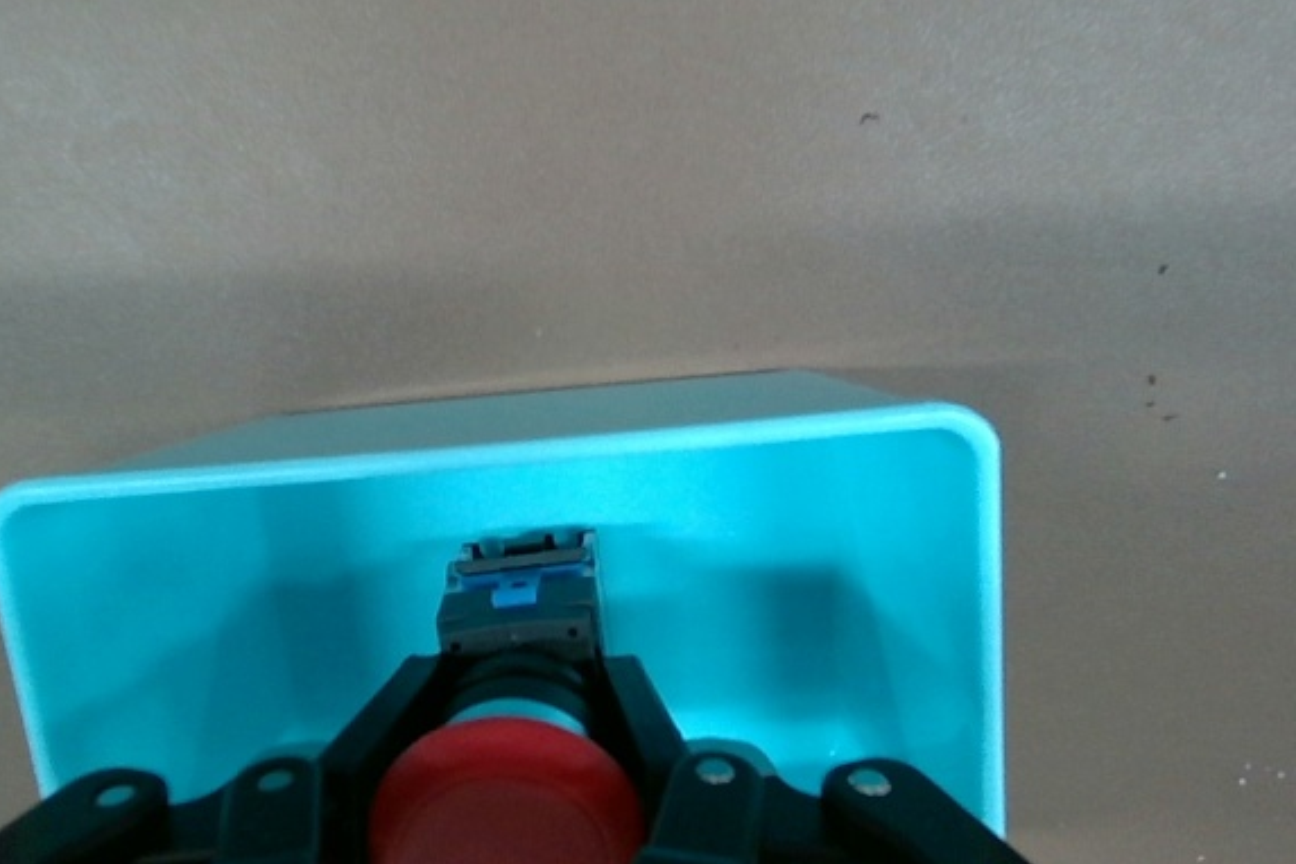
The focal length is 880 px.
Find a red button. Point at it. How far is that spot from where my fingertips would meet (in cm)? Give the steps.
Where the fingertips would meet: pixel (524, 700), depth: about 16.4 cm
Red button: pixel (498, 810), depth: about 11.4 cm
Ahead = object depth - fingertip depth = 11.4 - 16.4 = -5.0 cm
Right of the fingertips: about 0.0 cm
Down from the fingertips: about -0.5 cm
Total distance = sqrt(ahead^2 + right^2 + down^2) = sqrt((-5.0)^2 + 0.0^2 + (-0.5)^2) = 5.0 cm
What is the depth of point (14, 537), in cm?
12.3
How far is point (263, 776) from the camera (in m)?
0.115
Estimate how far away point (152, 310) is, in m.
0.190
